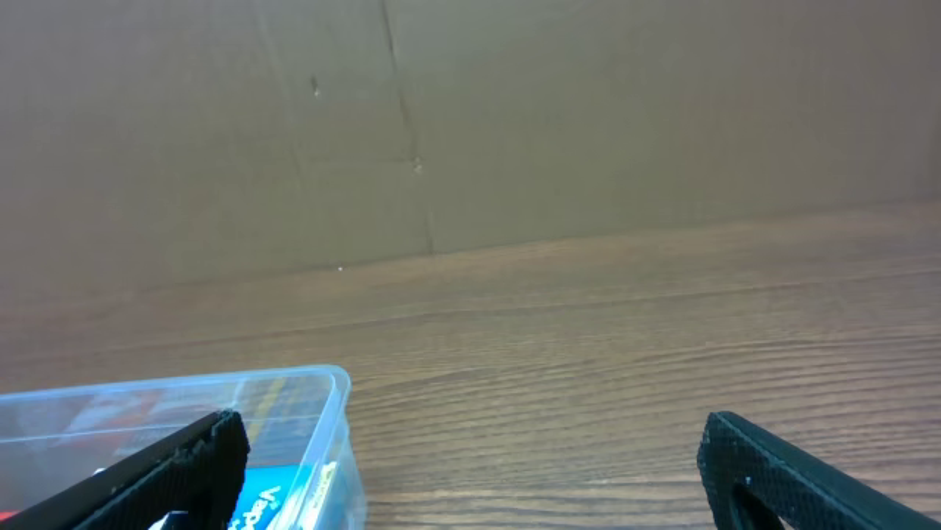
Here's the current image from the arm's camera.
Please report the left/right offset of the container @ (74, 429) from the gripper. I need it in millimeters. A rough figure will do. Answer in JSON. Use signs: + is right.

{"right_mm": -254}

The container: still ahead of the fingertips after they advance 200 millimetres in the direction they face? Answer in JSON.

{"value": false}

